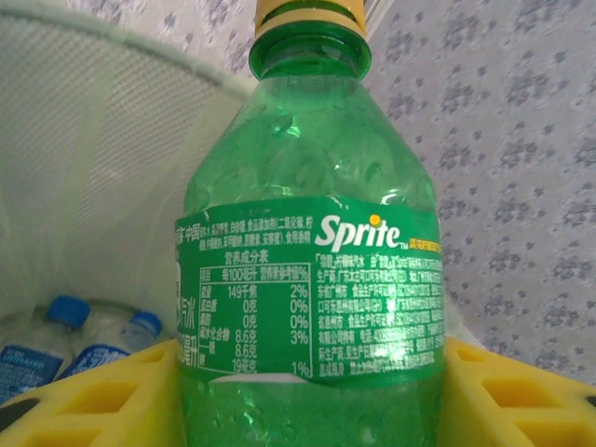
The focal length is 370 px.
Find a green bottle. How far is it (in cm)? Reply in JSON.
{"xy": [311, 335], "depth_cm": 6.0}
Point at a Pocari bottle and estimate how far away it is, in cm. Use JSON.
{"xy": [145, 328], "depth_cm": 34.4}
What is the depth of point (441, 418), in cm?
7.6
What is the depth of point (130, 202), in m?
0.25
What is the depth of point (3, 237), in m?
0.23
